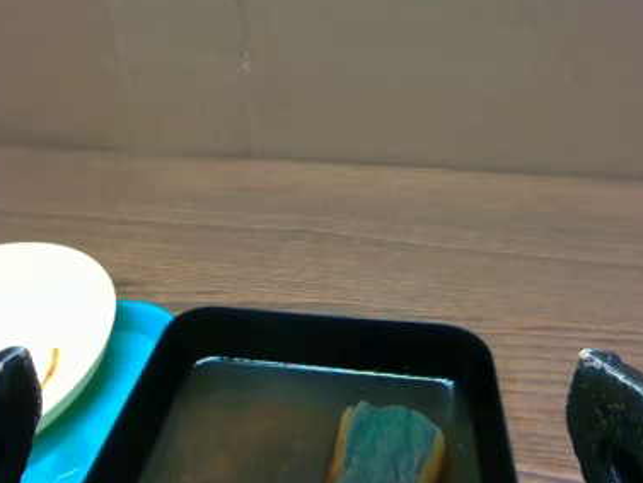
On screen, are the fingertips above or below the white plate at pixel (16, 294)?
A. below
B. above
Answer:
A
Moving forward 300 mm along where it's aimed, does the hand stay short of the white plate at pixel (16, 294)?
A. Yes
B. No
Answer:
B
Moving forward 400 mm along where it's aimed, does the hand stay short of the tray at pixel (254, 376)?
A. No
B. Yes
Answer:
A
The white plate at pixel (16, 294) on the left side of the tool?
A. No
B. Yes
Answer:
B
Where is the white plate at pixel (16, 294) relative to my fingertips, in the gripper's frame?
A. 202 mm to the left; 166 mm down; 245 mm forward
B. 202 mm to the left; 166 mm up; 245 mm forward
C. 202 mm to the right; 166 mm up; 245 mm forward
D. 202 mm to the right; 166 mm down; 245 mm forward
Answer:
A
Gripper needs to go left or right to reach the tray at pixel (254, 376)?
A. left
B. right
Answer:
A
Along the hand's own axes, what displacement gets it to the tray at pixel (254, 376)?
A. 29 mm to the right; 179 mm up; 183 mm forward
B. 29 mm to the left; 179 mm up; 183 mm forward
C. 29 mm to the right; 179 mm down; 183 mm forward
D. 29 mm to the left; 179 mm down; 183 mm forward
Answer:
D
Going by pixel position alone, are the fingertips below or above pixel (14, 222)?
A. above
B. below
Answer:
B
